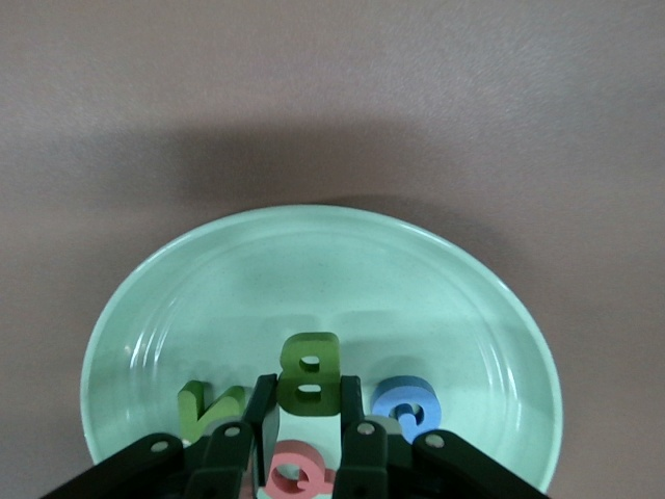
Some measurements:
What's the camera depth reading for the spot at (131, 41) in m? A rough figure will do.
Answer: 0.15m
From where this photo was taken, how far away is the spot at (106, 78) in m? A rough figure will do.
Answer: 0.16m
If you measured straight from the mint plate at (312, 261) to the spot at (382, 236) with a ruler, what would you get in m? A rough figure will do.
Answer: 0.03m
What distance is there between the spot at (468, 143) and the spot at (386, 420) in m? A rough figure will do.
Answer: 0.11m
